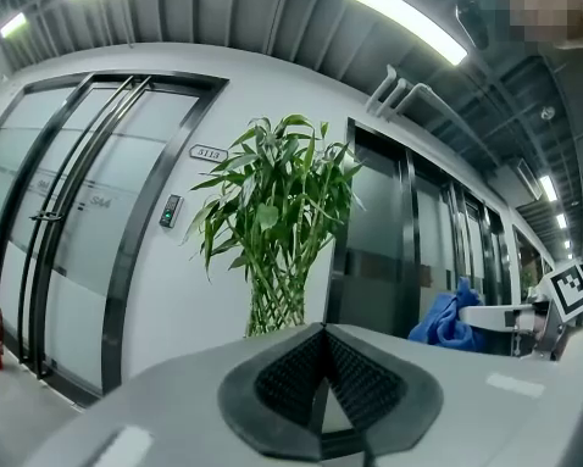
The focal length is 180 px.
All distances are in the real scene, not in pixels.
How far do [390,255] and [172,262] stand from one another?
1472mm

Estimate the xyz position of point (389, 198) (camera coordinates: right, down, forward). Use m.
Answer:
(0.864, -0.322, 1.471)

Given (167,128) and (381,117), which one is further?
(381,117)

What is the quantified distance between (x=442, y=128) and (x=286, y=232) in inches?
109.18

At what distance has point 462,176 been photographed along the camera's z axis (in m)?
1.857

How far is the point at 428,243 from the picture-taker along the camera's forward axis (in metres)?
1.446

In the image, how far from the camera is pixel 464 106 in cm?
137.3

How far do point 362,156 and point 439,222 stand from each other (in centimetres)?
108.9

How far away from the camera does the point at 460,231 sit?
1534 mm

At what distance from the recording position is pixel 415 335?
0.182 m

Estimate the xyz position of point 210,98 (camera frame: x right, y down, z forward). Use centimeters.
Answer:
(-68.2, -107.2, 125.9)

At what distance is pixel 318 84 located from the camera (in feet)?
5.232

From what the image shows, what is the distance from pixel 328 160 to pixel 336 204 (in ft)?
0.578

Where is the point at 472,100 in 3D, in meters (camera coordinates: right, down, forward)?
(2.051, -1.622, 1.246)

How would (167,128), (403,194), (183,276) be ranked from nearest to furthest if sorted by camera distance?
(183,276), (167,128), (403,194)

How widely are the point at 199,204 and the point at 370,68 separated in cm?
217.4

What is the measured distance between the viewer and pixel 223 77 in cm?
136.3

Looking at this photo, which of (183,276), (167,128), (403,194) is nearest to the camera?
(183,276)

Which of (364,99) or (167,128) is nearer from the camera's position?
(167,128)

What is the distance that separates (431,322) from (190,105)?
6.200 feet

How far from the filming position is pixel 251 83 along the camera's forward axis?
4.579 ft

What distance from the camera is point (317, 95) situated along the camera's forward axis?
5.005 ft

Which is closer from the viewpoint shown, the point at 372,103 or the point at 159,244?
the point at 159,244
